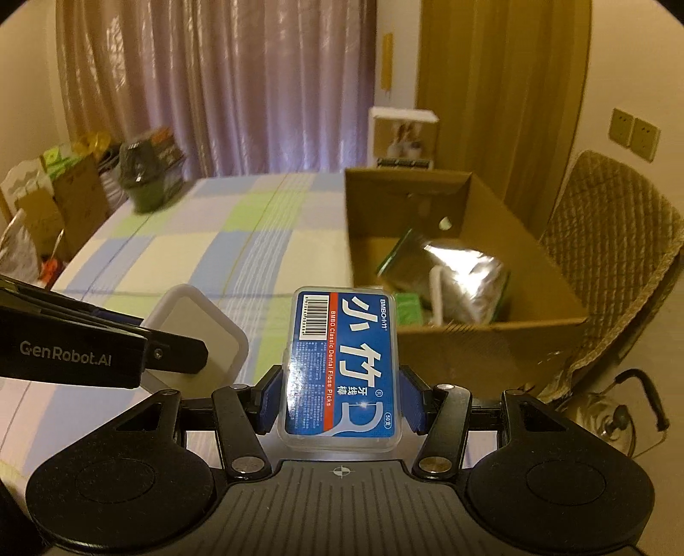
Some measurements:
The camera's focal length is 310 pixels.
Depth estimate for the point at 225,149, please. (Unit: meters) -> 1.46 meters
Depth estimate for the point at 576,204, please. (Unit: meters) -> 0.65 meters
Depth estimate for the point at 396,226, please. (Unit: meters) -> 0.52 meters
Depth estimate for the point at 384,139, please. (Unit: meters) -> 0.57 meters
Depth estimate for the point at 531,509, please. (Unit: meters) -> 0.04 meters
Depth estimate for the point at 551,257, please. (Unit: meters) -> 0.76 meters
